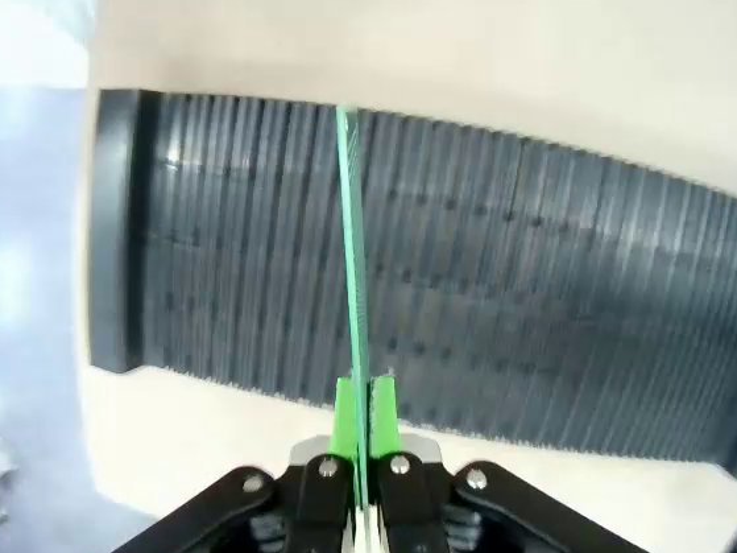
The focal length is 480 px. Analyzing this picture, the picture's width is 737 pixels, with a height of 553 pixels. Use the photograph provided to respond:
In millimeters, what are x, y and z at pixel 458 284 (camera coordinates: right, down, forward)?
(49, 4, 259)

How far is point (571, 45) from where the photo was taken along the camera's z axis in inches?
9.36

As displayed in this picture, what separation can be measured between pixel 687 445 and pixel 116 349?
0.383 m

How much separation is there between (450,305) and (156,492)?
289mm

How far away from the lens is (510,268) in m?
0.254

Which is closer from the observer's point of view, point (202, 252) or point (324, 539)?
point (324, 539)

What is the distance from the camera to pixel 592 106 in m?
0.245

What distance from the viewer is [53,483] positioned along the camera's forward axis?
1141mm

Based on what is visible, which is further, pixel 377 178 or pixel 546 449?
pixel 546 449

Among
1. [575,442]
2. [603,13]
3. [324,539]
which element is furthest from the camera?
[575,442]

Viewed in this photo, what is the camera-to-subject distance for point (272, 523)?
0.094 meters

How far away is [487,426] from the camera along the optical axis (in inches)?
10.94

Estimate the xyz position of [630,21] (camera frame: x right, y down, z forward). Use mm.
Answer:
(157, -153, 228)

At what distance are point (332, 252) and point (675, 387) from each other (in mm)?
231

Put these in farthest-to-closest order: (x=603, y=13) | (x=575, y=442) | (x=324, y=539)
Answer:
(x=575, y=442)
(x=603, y=13)
(x=324, y=539)

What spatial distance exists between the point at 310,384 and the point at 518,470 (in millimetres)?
147

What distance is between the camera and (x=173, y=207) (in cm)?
26.6

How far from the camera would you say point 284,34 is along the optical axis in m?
0.257

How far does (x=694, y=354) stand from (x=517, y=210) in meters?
0.150

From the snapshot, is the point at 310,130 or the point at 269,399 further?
the point at 269,399

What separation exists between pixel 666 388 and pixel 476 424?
126 mm

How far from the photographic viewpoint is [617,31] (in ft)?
0.757

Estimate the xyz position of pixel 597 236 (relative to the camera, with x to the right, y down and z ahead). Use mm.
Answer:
(127, -22, 243)
